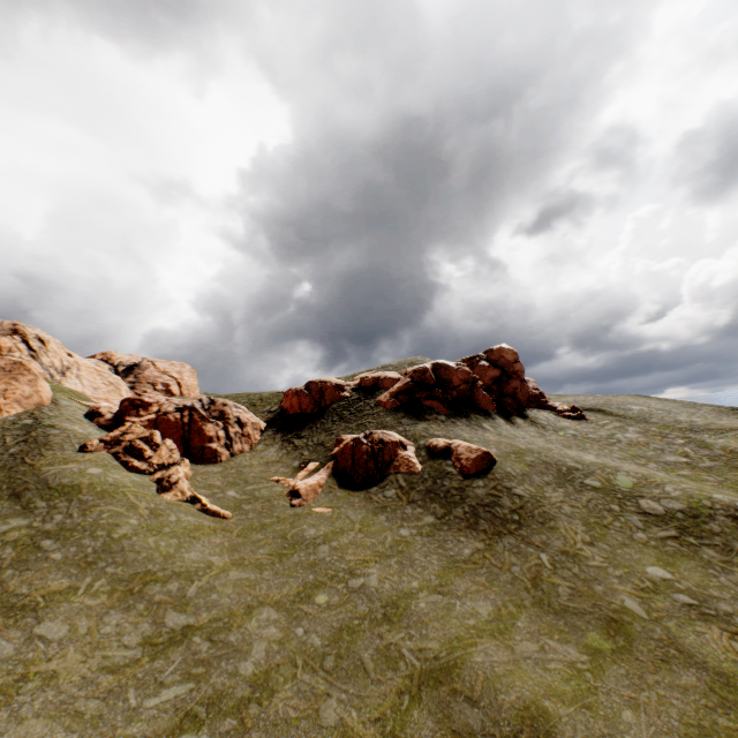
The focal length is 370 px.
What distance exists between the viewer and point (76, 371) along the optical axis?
51531mm

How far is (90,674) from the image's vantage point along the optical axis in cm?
1202

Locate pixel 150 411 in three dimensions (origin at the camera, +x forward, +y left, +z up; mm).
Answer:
(32500, 19246, -3707)

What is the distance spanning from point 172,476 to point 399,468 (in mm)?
15224

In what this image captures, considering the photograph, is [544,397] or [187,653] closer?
[187,653]

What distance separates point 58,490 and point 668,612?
2964 centimetres

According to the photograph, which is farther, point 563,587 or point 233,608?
point 563,587

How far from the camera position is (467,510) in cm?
2248

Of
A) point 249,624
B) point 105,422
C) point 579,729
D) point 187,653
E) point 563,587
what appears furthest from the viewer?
point 105,422

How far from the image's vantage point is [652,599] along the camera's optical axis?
16.4 m

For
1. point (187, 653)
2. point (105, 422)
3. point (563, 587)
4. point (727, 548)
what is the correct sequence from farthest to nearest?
point (105, 422) > point (727, 548) > point (563, 587) > point (187, 653)

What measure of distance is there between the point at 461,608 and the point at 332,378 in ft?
94.1

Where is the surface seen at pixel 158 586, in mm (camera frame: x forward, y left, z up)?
(15859, 9045, -9342)

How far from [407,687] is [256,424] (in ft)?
91.7

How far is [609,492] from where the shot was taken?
24062mm

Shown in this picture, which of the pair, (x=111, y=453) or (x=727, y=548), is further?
(x=111, y=453)

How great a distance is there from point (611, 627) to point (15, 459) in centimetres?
3143

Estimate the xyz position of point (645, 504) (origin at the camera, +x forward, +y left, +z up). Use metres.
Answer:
(22.89, -17.13, -8.41)

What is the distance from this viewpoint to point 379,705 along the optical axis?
12062 millimetres

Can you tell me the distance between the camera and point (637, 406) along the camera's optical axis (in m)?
62.2

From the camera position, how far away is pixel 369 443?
28781mm

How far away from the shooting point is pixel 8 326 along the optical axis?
48.3 m

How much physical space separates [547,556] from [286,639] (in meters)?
13.1
